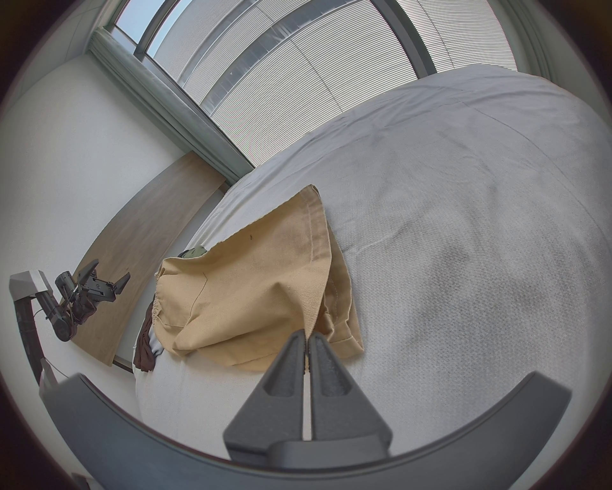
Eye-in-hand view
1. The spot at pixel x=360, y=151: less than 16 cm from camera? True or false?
false
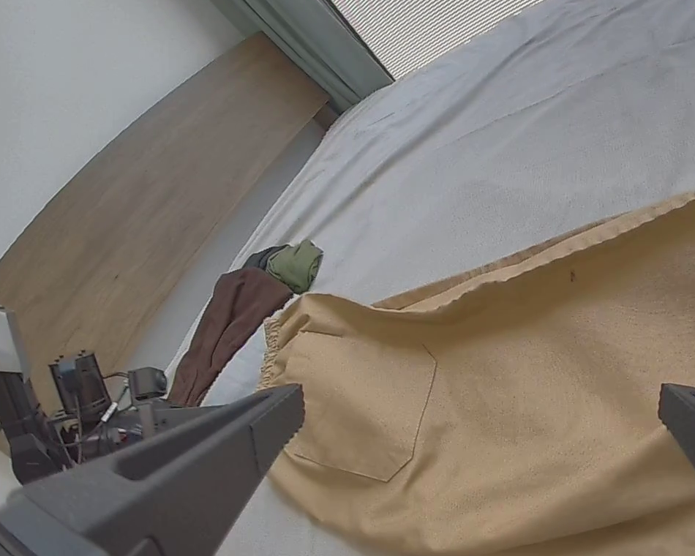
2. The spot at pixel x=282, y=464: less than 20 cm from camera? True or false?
false
